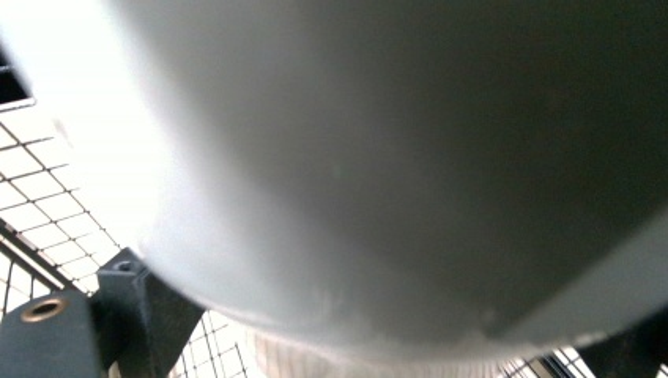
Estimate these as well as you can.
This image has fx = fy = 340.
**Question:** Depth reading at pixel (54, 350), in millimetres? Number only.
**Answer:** 52

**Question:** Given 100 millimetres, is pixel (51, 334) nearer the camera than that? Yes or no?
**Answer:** Yes.

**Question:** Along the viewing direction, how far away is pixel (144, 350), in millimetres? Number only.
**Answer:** 65

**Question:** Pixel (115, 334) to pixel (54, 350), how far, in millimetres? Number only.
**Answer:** 12

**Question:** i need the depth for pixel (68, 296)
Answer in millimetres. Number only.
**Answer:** 62

